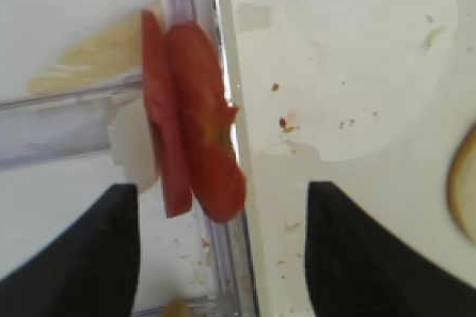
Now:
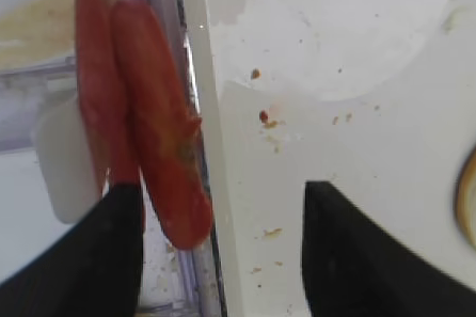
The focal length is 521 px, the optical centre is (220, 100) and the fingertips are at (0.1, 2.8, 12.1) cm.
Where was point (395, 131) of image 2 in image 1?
[391, 133]
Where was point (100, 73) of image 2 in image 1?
[161, 78]
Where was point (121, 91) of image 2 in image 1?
[173, 96]
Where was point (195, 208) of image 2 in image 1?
[233, 185]
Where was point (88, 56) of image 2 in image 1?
[151, 67]
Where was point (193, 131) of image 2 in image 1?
[233, 118]
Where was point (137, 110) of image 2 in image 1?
[184, 111]
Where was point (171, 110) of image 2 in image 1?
[215, 103]
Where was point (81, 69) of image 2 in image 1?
[147, 77]
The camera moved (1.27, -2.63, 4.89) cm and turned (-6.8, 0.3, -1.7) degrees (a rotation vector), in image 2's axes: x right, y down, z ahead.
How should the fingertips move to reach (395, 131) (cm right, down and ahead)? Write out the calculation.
Same point in image 1: (391, 133)
Lens distortion: small
With the camera's turn undone = (391, 133) rotated by (6.8, -0.3, 1.7) degrees = (388, 76)
Shift in y = 76 - 131 = -55 px
Pixels from centre = 76 - 100 = -24 px
Depth = (focal length * move down - pixels from centre * move ahead) / shift = (521 * (-2.63) - (-24) * 4.89) / (-55) = (-1370.23 - (-117.36)) / (-55) = -1252.87 / (-55) = 22.8 cm
Right of the camera = (x - centre x) * depth / focal length = (395 - 220) * 22.8 / 521 = 7.7 cm
Down from the camera = (y - centre y) * depth / focal length = (131 - 100) * 22.8 / 521 = 1.4 cm
From the fingertips = (right, down, depth) - fingertips = (7.7, 1.4, 22.8) - (0.1, 2.8, 12.1) = (7.6, -1.4, 10.7) cm
Between the fingers? no
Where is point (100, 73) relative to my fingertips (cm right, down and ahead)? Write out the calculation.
Same point in image 1: (161, 78)
Lens distortion: small
With the camera's turn undone = (161, 78) rotated by (6.8, -0.3, 1.7) degrees = (159, 14)
Shift in x = 159 - 100 = 59 px
Pixels from centre = 159 - 220 = -61 px
Depth = (focal length * move right - pixels from centre * move ahead) / shift = (521 * 1.27 - (-61) * 4.89) / 59 = (661.67 - (-298.29)) / 59 = 959.96 / 59 = 16.3 cm
Right of the camera = (x - centre x) * depth / focal length = (100 - 220) * 16.3 / 521 = -3.8 cm
Down from the camera = (y - centre y) * depth / focal length = (73 - 100) * 16.3 / 521 = -0.8 cm
From the fingertips = (right, down, depth) - fingertips = (-3.8, -0.8, 16.3) - (0.1, 2.8, 12.1) = (-3.9, -3.6, 4.2) cm
Between the fingers? no
